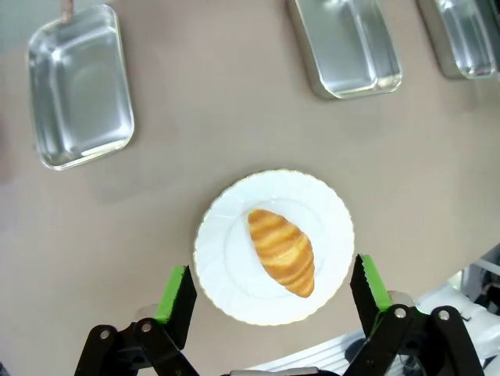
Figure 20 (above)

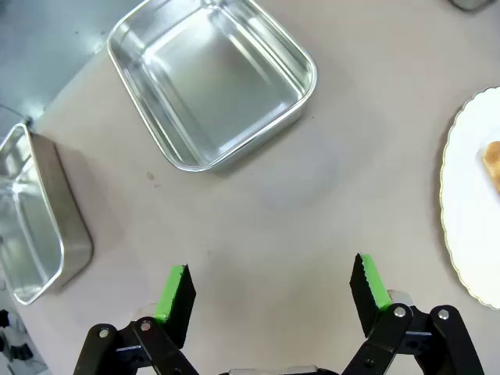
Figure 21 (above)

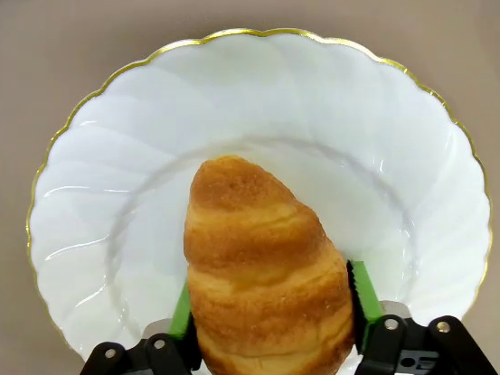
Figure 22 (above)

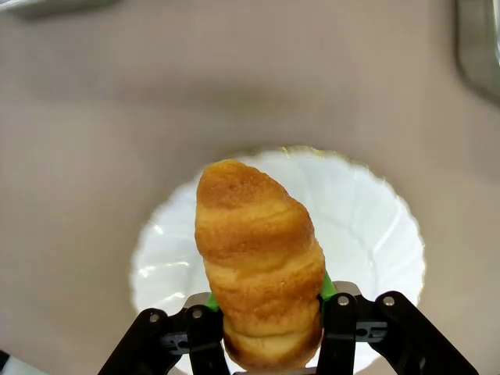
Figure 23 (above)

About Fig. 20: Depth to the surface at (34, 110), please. Around 25.6 cm
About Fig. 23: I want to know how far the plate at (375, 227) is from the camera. Around 17.9 cm
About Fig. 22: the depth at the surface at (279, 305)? Around 9.7 cm
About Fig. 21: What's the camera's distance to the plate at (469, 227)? Around 19.4 cm
